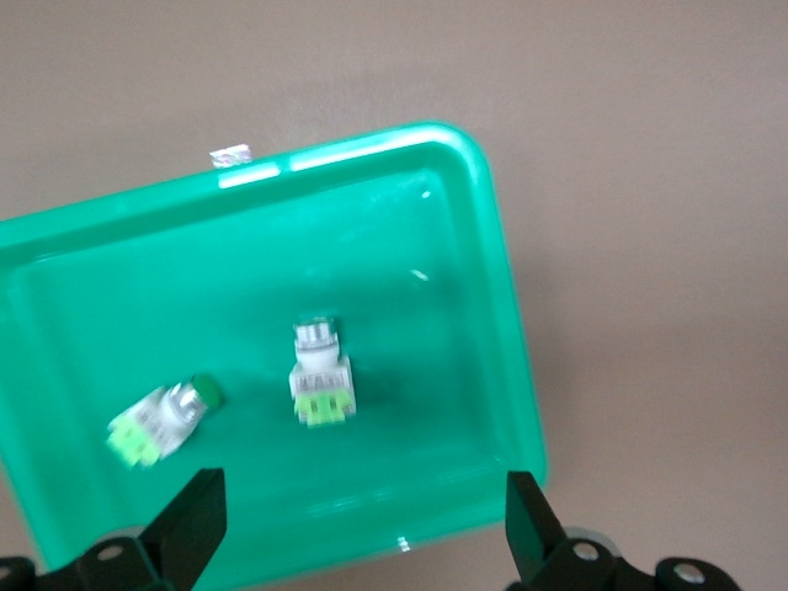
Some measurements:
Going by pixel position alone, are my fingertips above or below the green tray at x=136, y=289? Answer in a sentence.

In the picture, the fingertips are below the green tray at x=136, y=289.

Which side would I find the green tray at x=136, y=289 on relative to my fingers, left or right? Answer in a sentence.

For alignment with the green tray at x=136, y=289, the direction of travel is left.

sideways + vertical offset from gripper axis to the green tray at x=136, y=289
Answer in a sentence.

It's 160 mm to the left and 56 mm up in the gripper's frame.

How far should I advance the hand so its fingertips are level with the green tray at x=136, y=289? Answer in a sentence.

In the pointing direction, the distance still to close between the jaws and the green tray at x=136, y=289 is 150 mm.

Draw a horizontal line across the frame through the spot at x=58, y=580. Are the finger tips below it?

No.

